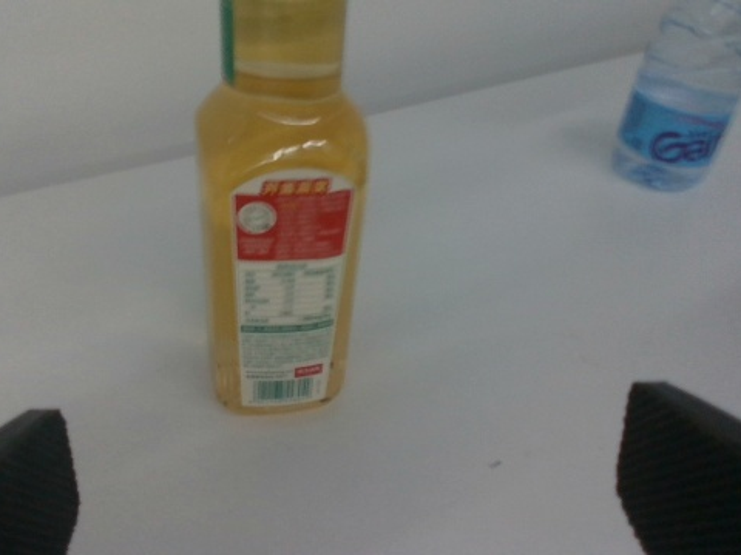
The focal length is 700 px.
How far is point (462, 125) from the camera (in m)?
0.563
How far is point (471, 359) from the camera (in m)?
0.359
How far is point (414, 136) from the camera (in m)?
0.551
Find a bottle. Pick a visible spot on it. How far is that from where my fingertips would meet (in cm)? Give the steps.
Where the fingertips would meet: pixel (340, 459), depth ≈ 11.9 cm
Bottle: pixel (692, 77), depth ≈ 43.6 cm
Ahead = object depth - fingertip depth = 43.6 - 11.9 = 31.7 cm
Right of the fingertips ≈ 22.9 cm
Down from the fingertips ≈ -15.5 cm
Distance = √(ahead² + right² + down²) = √(31.7² + 22.9² + (-15.5)²) = 42.1 cm
